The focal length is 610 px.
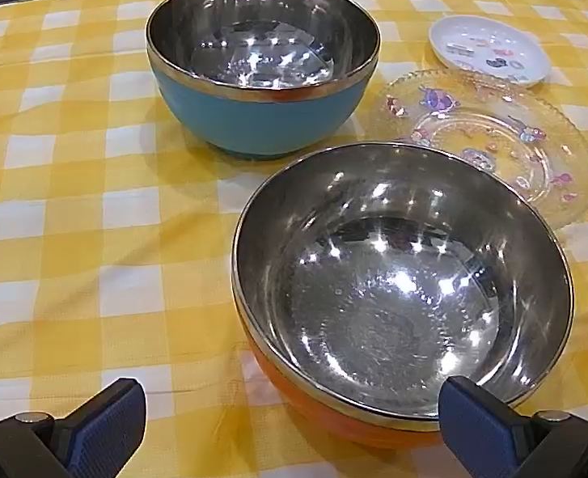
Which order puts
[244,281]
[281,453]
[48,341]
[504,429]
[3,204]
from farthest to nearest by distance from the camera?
[3,204] → [48,341] → [281,453] → [244,281] → [504,429]

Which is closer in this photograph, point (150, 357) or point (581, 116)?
point (150, 357)

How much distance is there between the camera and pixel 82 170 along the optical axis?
0.330m

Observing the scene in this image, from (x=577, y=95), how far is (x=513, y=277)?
0.272 m

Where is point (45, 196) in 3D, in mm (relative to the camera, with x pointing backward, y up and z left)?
(-314, 23, 137)

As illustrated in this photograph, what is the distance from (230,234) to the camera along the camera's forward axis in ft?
1.007

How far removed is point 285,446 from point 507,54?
357mm

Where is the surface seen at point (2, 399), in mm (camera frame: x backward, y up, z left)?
(-236, -70, 127)

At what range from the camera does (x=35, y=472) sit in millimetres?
78

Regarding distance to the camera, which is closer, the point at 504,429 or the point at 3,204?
the point at 504,429

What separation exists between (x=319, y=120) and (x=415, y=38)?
19.5 centimetres

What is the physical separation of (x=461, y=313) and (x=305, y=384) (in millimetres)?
77

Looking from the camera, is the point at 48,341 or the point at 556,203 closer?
the point at 48,341

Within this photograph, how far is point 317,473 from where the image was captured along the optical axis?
228mm

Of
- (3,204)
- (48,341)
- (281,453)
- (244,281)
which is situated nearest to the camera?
(244,281)

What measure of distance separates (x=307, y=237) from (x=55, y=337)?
12.4cm

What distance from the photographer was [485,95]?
39.1 cm

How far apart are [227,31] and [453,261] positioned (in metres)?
0.195

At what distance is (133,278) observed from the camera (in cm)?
28.4

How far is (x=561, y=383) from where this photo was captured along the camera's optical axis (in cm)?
26.1

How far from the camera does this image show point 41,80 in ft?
1.262

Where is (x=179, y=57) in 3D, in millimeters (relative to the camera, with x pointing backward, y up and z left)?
(-323, 101, 64)

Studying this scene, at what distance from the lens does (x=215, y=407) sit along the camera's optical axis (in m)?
0.245
